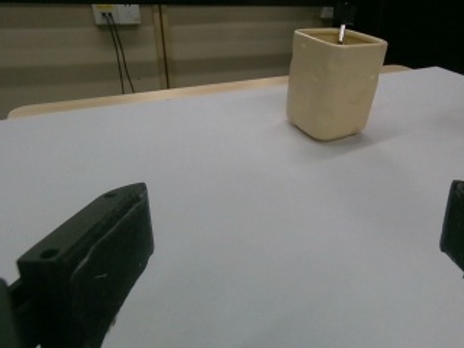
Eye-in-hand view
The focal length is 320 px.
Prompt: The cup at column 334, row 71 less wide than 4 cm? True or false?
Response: False

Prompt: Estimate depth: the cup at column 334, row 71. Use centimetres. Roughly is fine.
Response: Depth: 31 cm.

